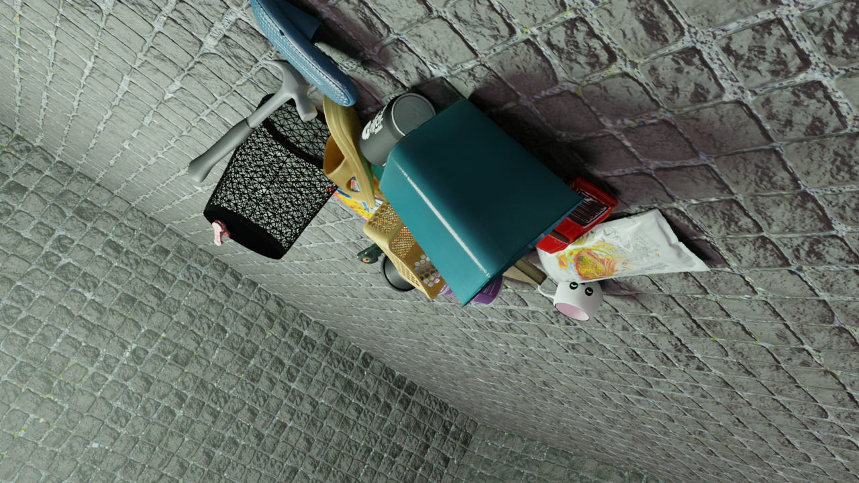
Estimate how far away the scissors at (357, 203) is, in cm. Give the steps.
Opposite edges: (335, 195), (380, 195)
Physical size across the line of sight ~ 9.1 cm
Size in the image = 380 - 335 = 45 px
Focal length ~ 620 px
Depth = focal length * physical size / size in the image = 620 * 9.1 / 45 = 125.4 cm
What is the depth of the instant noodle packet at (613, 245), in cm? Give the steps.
Opposite edges: (538, 256), (683, 243)
Physical size across the line of sight ~ 24.1 cm
Size in the image = sqrt((683 - 538)**2 + (256 - 243)**2) = 146 px
Depth = focal length * physical size / size in the image = 620 * 24.1 / 146 = 102.3 cm
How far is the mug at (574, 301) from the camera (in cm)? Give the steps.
Opposite edges: (538, 291), (601, 290)
Physical size across the line of sight ~ 12.4 cm
Size in the image = sqrt((601 - 538)**2 + (291 - 290)**2) = 63 px
Depth = focal length * physical size / size in the image = 620 * 12.4 / 63 = 122.0 cm
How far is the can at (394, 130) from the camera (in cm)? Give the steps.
Opposite edges: (364, 156), (424, 97)
Physical size across the line of sight ~ 13.1 cm
Size in the image = sqrt((424 - 364)**2 + (156 - 97)**2) = 84 px
Depth = focal length * physical size / size in the image = 620 * 13.1 / 84 = 96.7 cm
